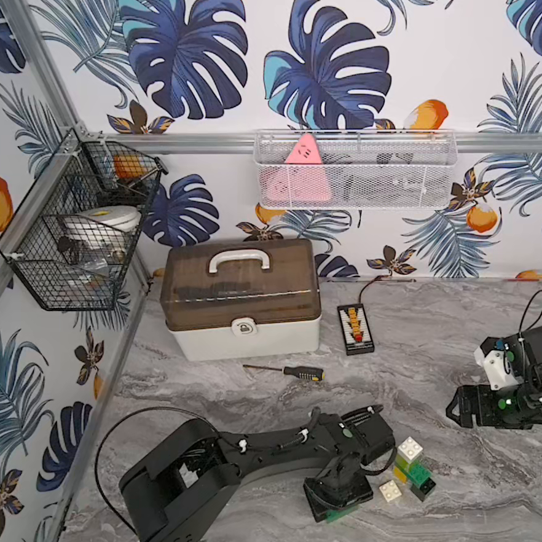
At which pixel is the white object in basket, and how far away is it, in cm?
(110, 225), 81.5 cm
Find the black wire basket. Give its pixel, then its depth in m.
(73, 243), 0.966 m
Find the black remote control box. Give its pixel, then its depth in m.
(357, 338), 1.092 m
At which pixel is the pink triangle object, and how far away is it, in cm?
(302, 175), 94.9 cm
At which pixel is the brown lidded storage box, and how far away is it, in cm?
(220, 300), 90.2 cm
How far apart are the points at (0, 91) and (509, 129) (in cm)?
92.5
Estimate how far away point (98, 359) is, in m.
1.060
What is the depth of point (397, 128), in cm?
94.2
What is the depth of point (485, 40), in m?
0.816
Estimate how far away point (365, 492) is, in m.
0.773
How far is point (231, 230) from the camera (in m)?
1.150
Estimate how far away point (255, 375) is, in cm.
104.5
